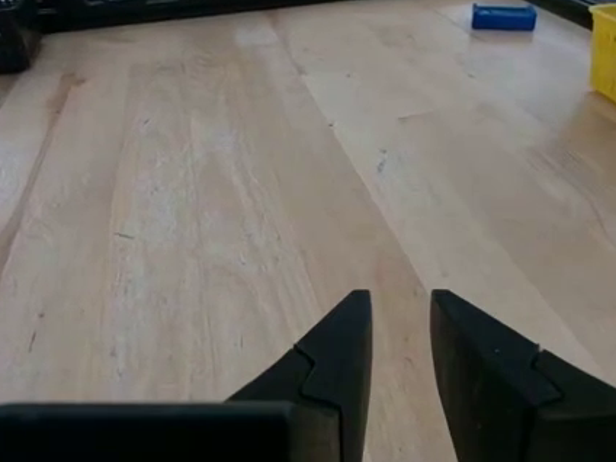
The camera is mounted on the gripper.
I want to know how far the point at (472, 173) is from the camera. Give it in cm. Just the number.
27.1
Any blue block in view?
yes
The point at (439, 302) to the point at (612, 76), how far, in cm? Just the number.
31.2
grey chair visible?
no
